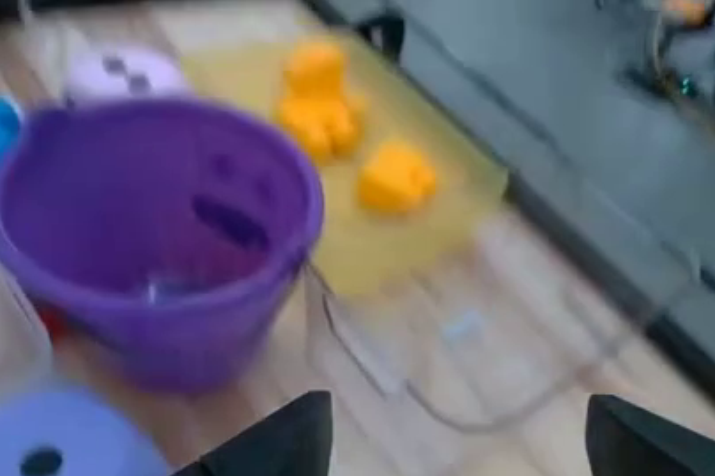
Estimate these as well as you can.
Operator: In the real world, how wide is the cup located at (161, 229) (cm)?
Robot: Something like 16.5 cm.
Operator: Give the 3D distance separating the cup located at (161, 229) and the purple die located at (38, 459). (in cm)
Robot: It comes to 18.7 cm.
